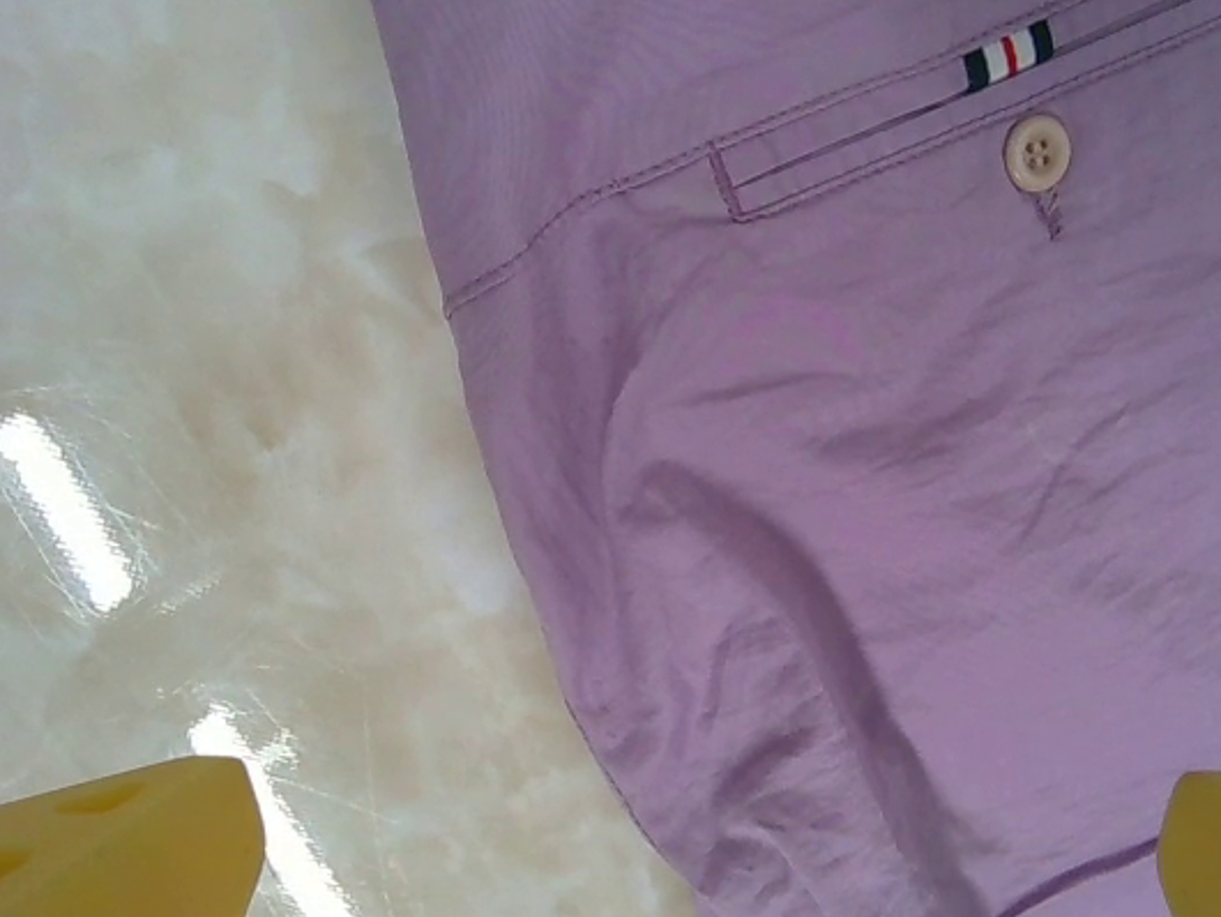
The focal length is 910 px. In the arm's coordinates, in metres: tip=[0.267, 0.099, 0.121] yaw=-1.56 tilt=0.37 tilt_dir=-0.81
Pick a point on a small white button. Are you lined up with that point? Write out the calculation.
Small white button: at (1037, 148)
Going straight down, the gripper lands at: (580, 550)
Error right in the image ≈ 0.097 m
Error up in the image ≈ 0.082 m
Image right, in the arm's axes = (cos(yaw), sin(yaw)) = (cos(-1.56), sin(-1.56)) = (0.011, -1.000)
Image up, in the arm's axes = (-sin(yaw), cos(yaw)) = (1.000, 0.011)
Move = error right * image right + error up * image up = 0.097 * (0.011, -1.000) + 0.082 * (1.000, 0.011) = (0.083, -0.096) m
Target = tip + move = (0.267, 0.099) + (0.083, -0.096) = (0.350, 0.003) m
Distance to move = sqrt(0.083^2 + (-0.096)^2) = 0.127 m
Lined up (within 0.02 m)? 0.127 >= 0.02, so no
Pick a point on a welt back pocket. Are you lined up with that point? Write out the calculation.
Welt back pocket: at (998, 91)
Going straight down, the gripper lands at: (580, 550)
Error right in the image ≈ 0.087 m
Error up in the image ≈ 0.093 m
Image right, in the arm's axes = (cos(yaw), sin(yaw)) = (cos(-1.56), sin(-1.56)) = (0.011, -1.000)
Image up, in the arm's axes = (-sin(yaw), cos(yaw)) = (1.000, 0.011)
Move = error right * image right + error up * image up = 0.087 * (0.011, -1.000) + 0.093 * (1.000, 0.011) = (0.094, -0.086) m
Target = tip + move = (0.267, 0.099) + (0.094, -0.086) = (0.361, 0.013) m
Distance to move = sqrt(0.094^2 + (-0.086)^2) = 0.127 m
Lined up (within 0.02 m)? 0.127 >= 0.02, so no
